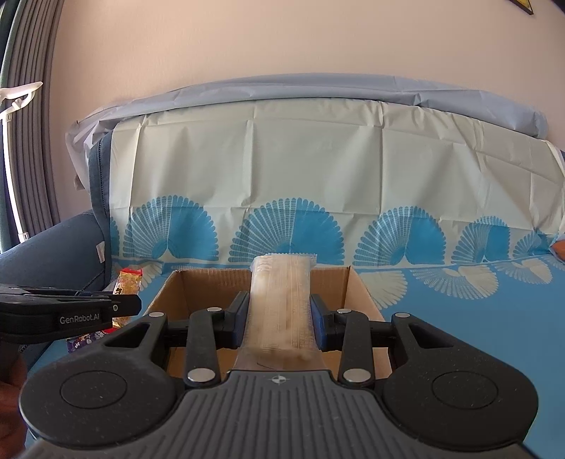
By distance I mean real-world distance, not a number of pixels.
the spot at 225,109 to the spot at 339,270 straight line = 47.5 cm
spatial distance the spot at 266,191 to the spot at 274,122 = 17.0 cm
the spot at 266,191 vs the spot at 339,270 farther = the spot at 266,191
